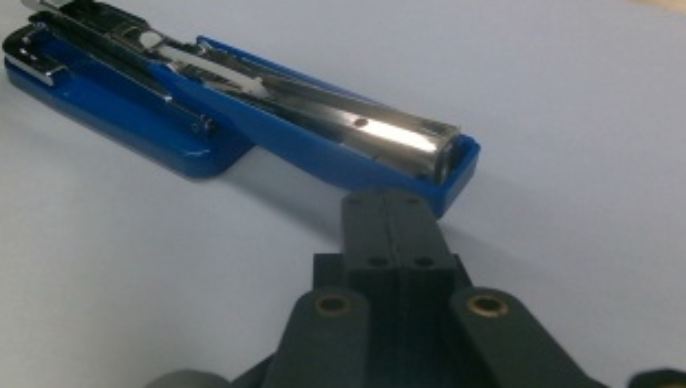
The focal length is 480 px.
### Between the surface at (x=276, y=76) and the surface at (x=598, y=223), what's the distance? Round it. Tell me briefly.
The Euclidean distance from the surface at (x=276, y=76) to the surface at (x=598, y=223) measures 12 centimeters.

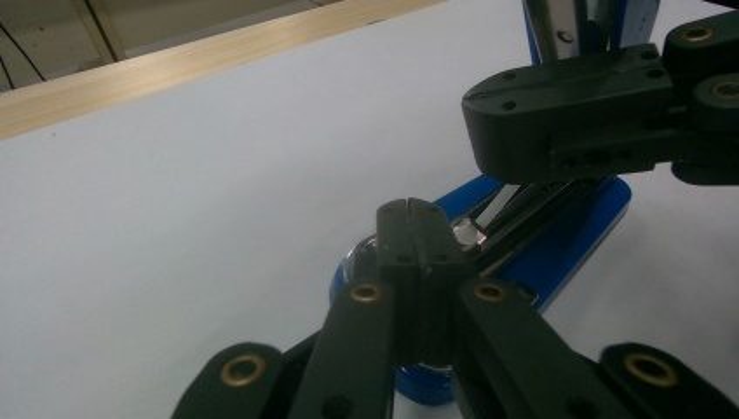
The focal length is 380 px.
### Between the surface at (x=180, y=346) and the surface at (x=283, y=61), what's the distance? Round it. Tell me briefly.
The Euclidean distance from the surface at (x=180, y=346) to the surface at (x=283, y=61) measures 19 centimeters.

